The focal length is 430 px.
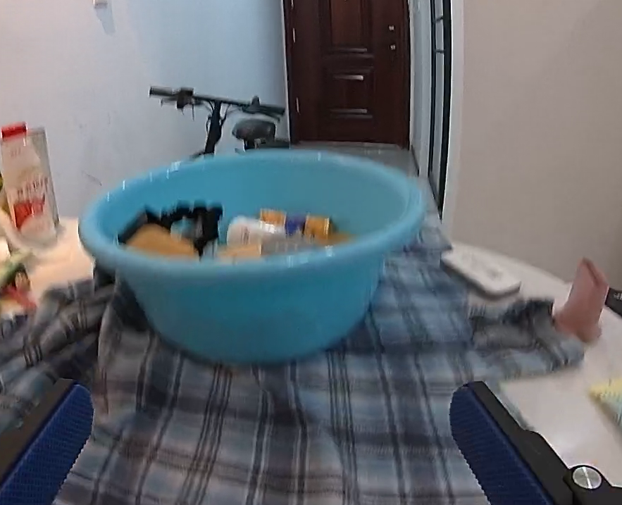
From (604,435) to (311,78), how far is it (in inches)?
160.82

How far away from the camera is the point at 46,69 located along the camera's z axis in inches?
40.79

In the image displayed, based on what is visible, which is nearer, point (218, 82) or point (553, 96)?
point (553, 96)

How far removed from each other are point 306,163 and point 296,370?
9.98 inches

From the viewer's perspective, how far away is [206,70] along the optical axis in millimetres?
2171

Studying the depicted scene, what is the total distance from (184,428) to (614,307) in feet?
5.072

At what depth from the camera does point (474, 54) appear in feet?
4.350

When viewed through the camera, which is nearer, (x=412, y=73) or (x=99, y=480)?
(x=99, y=480)

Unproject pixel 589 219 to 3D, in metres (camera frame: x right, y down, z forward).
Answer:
(1.124, -0.134, 1.476)

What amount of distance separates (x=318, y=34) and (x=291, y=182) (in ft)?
12.350

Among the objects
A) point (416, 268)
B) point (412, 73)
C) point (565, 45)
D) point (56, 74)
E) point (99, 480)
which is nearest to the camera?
point (99, 480)

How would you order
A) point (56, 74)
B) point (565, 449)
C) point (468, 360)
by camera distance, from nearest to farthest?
point (565, 449)
point (468, 360)
point (56, 74)

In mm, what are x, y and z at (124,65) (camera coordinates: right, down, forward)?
(-698, -723, 1430)

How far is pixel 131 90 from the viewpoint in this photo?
1.510 metres

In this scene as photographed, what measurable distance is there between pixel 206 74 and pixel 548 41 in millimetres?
1716

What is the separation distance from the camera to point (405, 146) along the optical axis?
4059 mm

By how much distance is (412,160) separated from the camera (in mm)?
3701

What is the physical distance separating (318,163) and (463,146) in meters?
1.171

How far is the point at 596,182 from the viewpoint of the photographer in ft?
4.621

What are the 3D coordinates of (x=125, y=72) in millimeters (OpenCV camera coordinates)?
(-698, -697, 1442)

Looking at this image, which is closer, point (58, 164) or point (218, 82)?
point (58, 164)

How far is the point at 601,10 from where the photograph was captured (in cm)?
112.4

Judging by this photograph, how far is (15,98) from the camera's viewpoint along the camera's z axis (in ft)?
3.074
